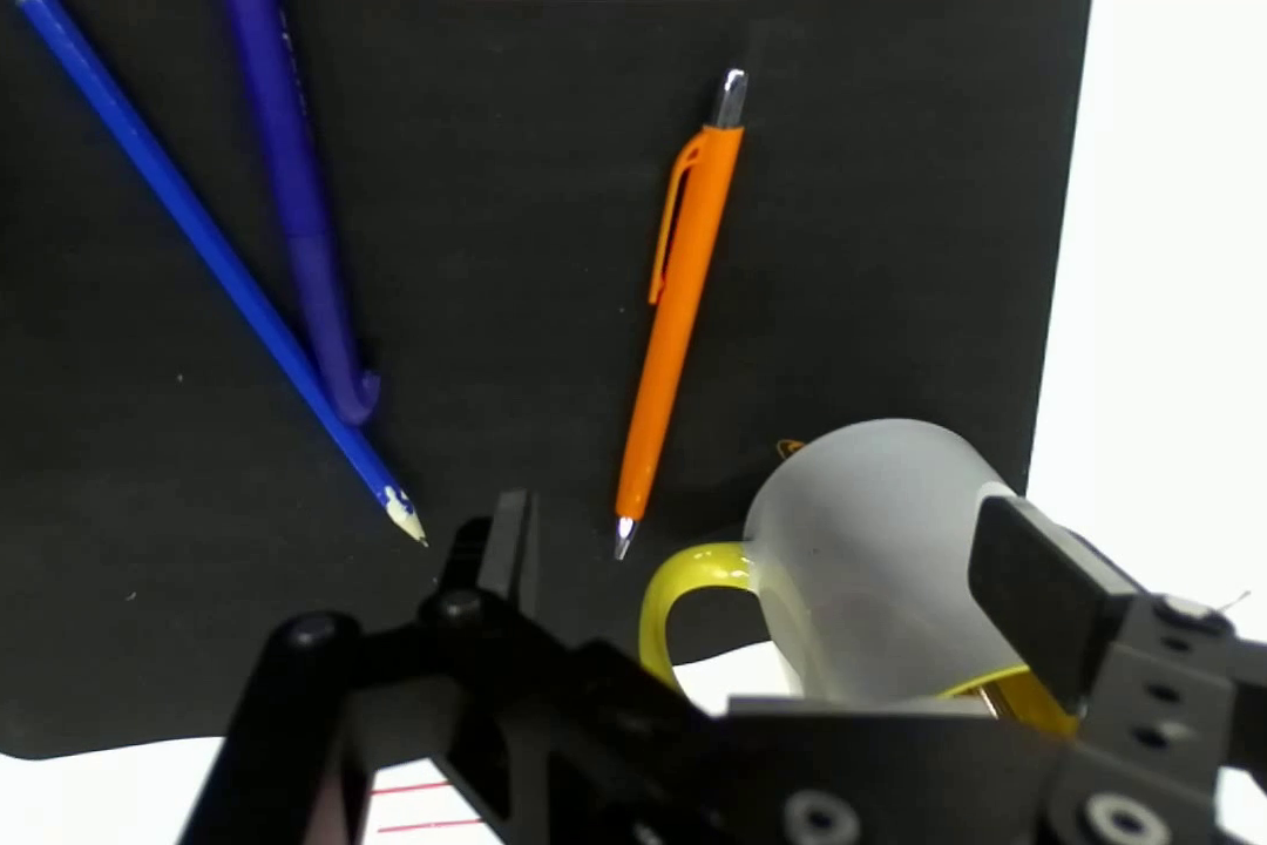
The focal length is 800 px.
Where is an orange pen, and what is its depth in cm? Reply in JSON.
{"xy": [707, 156], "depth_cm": 19.1}
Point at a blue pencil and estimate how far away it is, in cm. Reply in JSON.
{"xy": [155, 156], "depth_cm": 18.5}
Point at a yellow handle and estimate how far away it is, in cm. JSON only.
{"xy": [707, 565], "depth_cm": 25.5}
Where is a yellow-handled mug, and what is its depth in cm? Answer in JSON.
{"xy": [848, 559], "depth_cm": 21.2}
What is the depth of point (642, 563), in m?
0.262
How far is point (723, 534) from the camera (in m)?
0.258
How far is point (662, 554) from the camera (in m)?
0.260
